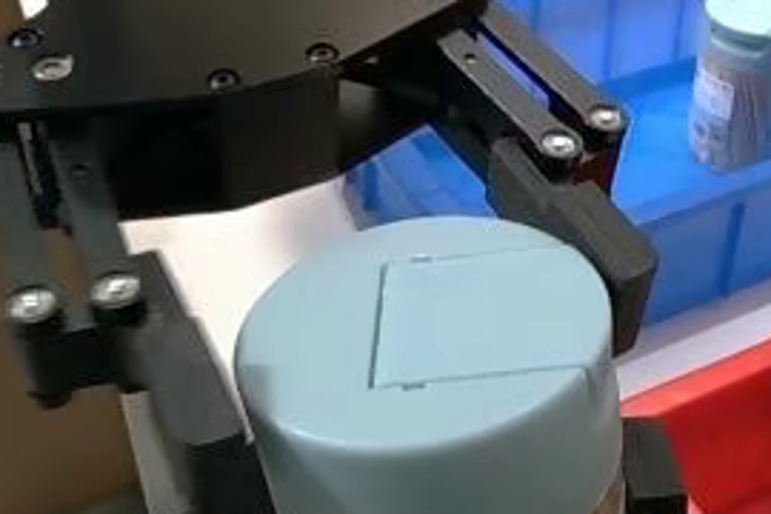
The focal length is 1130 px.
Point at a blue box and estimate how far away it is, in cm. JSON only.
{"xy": [623, 24], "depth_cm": 59.0}
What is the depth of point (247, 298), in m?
0.478
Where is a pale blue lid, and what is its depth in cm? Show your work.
Pixel: (421, 372)
Opposite edges: (249, 420), (615, 379)
Apparent size = √((615 - 249)² + (420 - 379)²) = 368 px
Real size ≈ 4.0 cm
Depth = focal length · real size / apparent size = 1130 · 4.0 / 368 = 12.3 cm
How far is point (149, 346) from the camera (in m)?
0.137
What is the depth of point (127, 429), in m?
1.078
